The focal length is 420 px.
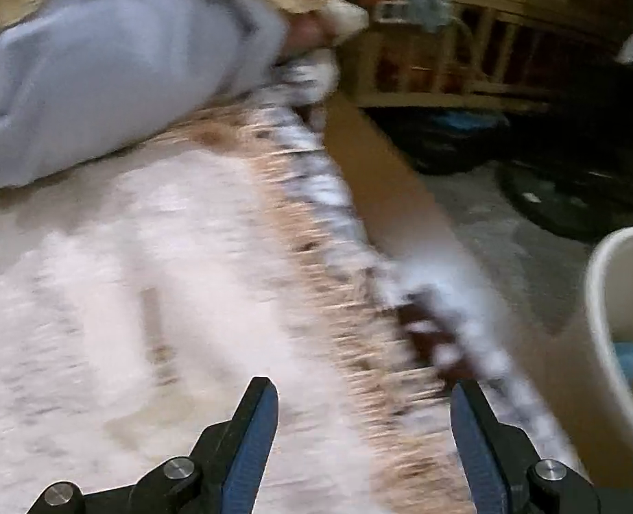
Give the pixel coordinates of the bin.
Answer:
[610, 280]

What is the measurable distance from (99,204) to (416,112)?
895 mm

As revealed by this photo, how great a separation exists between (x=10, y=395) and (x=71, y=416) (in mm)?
53

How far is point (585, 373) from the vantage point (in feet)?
0.710

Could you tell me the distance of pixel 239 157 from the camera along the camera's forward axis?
0.280 metres

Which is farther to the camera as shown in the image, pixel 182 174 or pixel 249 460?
pixel 182 174

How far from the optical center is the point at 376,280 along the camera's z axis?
0.724ft

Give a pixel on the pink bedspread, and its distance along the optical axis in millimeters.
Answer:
(61, 424), 172 millimeters

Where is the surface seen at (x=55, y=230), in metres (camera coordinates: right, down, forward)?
(-0.191, -0.022, 0.266)

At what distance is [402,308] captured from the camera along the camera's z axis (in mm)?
208

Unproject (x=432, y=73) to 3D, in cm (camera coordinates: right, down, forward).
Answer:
(26.5, -44.4, 91.9)

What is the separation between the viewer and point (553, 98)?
3.359 feet

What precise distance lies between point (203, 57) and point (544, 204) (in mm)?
992

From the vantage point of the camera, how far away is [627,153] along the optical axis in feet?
3.353

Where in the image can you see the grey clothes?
[61, 81]

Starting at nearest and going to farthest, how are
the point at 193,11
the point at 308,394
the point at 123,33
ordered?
the point at 308,394 < the point at 123,33 < the point at 193,11

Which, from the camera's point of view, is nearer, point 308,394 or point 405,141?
point 308,394

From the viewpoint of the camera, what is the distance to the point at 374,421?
16.8 centimetres

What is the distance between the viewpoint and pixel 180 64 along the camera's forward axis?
0.272 m

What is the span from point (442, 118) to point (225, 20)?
2.764 ft
